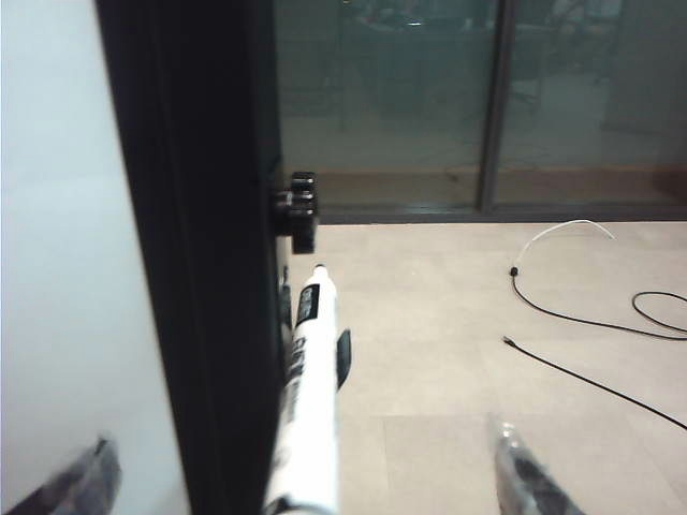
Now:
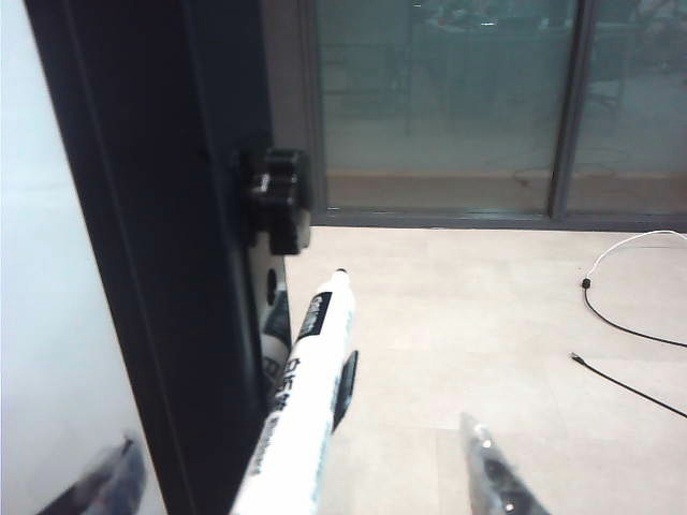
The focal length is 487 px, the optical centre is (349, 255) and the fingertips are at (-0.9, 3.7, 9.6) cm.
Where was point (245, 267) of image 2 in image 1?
[274, 264]
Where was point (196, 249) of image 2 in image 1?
[241, 251]
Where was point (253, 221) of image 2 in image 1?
[278, 228]
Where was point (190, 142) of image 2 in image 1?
[243, 171]
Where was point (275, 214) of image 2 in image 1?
[300, 223]
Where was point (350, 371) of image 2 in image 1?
[345, 346]
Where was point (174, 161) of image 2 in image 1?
[230, 185]
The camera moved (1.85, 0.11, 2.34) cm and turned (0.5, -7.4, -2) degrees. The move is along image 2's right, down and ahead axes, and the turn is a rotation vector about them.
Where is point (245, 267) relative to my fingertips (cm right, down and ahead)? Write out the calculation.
Match in image 1: (274, 264)
Lens distortion: small
With the camera's turn undone = (274, 264) rotated by (-0.5, 7.4, 2) degrees = (337, 267)
Shift in x = 337 − 245 = 92 px
Pixels from centre = 337 − 349 = -12 px
Depth = (focal length × move right − pixels from centre × move ahead) / shift = (487 × 1.85 − (-12) × 2.34) / 92 = (900.95 − (-28.08)) / 92 = 929.03 / 92 = 10.1 cm
Right of the camera = (x − centre x) × depth / focal length = (245 − 349) × 10.1 / 487 = -2.2 cm
Down from the camera = (y − centre y) × depth / focal length = (267 − 255) × 10.1 / 487 = 0.2 cm
Offset = (right, down, depth) − fingertips = (-2.2, 0.2, 10.1) − (-0.9, 3.7, 9.6) = (-1.3, -3.5, 0.5) cm
Between the fingers? no
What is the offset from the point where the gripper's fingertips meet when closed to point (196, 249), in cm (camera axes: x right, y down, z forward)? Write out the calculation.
Match in image 1: (241, 251)
Lens distortion: small
With the camera's turn undone = (241, 251) rotated by (-0.5, 7.4, 2) degrees = (306, 253)
Shift in x = 306 − 196 = 110 px
Pixels from centre = 306 − 349 = -43 px
Depth = (focal length × move right − pixels from centre × move ahead) / shift = (487 × 1.85 − (-43) × 2.34) / 110 = (900.95 − (-100.62)) / 110 = 1001.57 / 110 = 9.1 cm
Right of the camera = (x − centre x) × depth / focal length = (196 − 349) × 9.1 / 487 = -2.9 cm
Down from the camera = (y − centre y) × depth / focal length = (249 − 255) × 9.1 / 487 = -0.1 cm
Offset = (right, down, depth) − fingertips = (-2.9, -0.1, 9.1) − (-0.9, 3.7, 9.6) = (-2.0, -3.8, -0.5) cm
Between the fingers? no
